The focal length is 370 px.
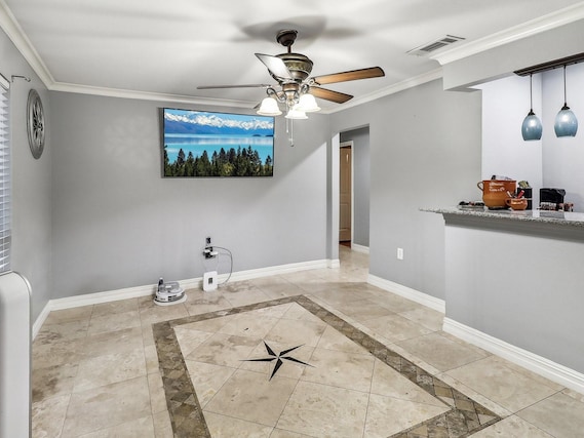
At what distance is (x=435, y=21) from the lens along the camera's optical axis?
2.42 meters

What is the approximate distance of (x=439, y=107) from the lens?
11.6 ft

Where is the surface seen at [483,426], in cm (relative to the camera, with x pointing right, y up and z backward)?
(100, -108, -192)

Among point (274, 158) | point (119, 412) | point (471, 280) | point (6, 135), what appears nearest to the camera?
point (119, 412)

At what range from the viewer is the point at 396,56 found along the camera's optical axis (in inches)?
122

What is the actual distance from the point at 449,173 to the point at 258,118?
238 centimetres

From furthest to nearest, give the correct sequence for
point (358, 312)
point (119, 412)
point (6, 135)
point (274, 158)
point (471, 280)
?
point (274, 158)
point (358, 312)
point (471, 280)
point (6, 135)
point (119, 412)

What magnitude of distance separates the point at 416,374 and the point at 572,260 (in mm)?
1205

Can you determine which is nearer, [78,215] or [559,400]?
[559,400]

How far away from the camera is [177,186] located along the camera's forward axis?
14.1ft

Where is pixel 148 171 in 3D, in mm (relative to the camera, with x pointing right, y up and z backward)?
(-1627, 534, -4140)

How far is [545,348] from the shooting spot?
95.4 inches

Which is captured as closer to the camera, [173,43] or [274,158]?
[173,43]

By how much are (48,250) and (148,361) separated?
6.07ft

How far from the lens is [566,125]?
7.83ft

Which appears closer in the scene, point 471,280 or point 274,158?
point 471,280

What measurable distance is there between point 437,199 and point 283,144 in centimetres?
218

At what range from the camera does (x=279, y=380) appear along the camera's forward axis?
7.83 feet

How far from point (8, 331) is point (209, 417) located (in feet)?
5.43

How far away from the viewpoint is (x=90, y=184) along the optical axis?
3.87m

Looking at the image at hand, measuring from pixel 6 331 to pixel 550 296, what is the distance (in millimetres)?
2819

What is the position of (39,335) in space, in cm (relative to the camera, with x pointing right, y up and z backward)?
(-214, -99, -309)

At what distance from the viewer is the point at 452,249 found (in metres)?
3.04
